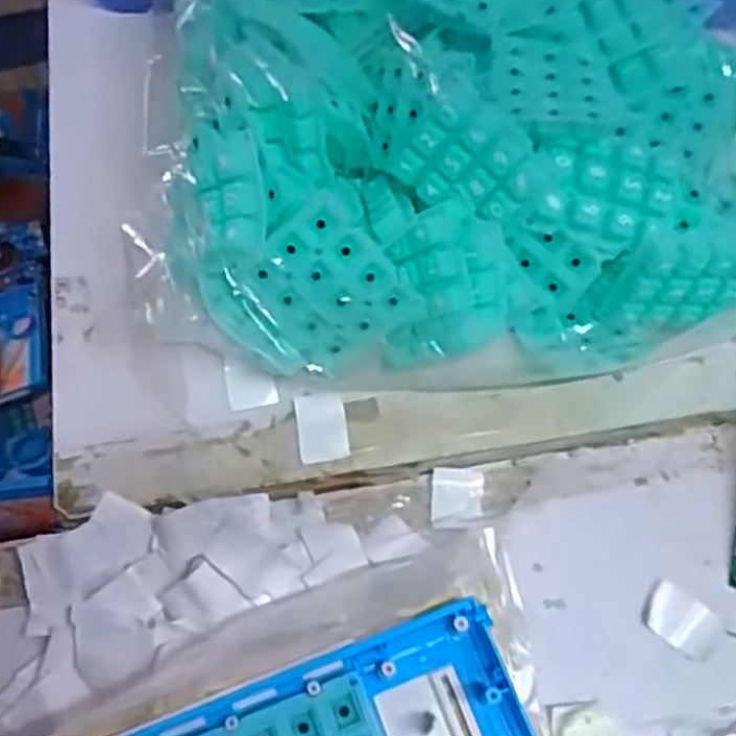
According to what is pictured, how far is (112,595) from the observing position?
0.947 ft

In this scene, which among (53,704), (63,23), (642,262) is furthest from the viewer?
(63,23)

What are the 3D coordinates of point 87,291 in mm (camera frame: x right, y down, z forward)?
(-127, -34, 347)

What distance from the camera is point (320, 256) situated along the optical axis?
0.957ft

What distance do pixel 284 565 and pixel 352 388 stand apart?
0.08m

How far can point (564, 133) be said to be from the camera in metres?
0.31

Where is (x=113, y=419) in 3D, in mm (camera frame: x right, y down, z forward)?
(-106, 22, 318)

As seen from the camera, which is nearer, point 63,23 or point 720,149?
point 720,149

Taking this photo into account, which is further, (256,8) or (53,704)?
(256,8)

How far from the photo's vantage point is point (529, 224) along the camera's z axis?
311 mm

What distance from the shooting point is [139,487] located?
0.30 meters

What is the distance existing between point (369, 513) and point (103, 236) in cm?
17.9

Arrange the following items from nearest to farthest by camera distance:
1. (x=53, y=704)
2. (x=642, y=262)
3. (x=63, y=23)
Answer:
(x=53, y=704) < (x=642, y=262) < (x=63, y=23)

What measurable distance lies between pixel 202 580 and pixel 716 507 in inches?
8.36

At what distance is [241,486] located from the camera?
307mm

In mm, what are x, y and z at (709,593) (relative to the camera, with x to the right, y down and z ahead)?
(136, 90, 304)

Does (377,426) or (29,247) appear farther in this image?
(29,247)

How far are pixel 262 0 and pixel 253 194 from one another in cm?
9.4

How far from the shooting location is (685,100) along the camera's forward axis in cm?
33.4

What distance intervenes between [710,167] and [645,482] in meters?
0.14

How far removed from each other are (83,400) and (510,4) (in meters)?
0.25

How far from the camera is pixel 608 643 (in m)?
0.30

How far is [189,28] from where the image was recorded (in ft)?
1.14
